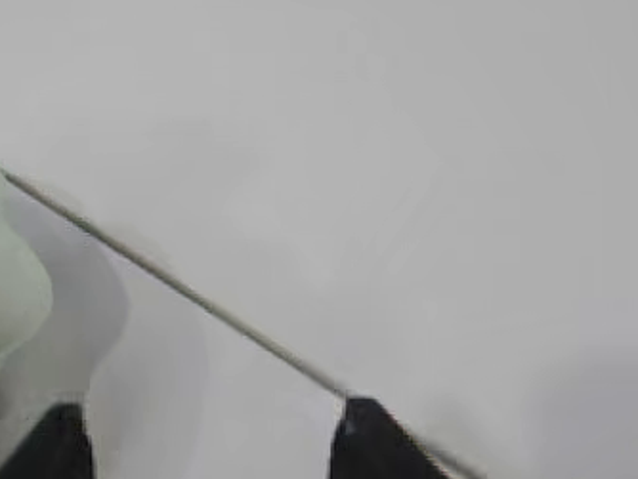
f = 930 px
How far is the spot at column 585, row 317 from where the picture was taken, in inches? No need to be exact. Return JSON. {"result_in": 14}
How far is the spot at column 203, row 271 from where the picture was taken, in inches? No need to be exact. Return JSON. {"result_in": 15}
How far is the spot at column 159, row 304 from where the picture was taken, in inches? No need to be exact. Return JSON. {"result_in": 15}
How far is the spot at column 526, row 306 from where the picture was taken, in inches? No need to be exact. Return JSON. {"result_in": 14}
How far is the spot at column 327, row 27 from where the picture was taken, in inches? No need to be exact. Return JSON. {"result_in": 19}
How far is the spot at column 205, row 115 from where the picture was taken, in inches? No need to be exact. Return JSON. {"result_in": 18}
